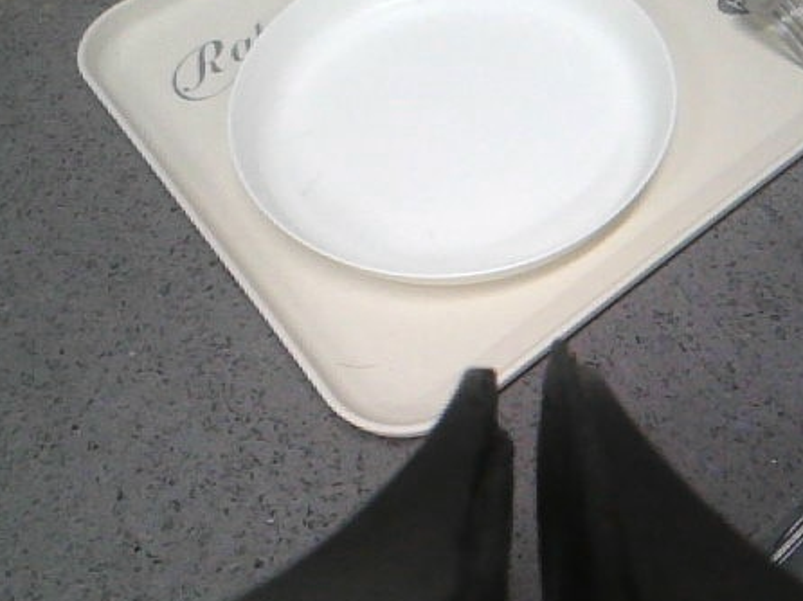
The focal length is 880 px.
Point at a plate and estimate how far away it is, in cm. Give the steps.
Location: (451, 114)
Opposite edges: (229, 112), (674, 112)
Apparent size = 674 - 229 = 445 px
True size ~ 18.2 cm
Distance from the camera = focal length * true size / apparent size = 880 * 18.2 / 445 = 36.0 cm
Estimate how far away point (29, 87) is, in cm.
40.3
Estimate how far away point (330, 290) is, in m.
0.333
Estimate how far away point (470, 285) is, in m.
0.332
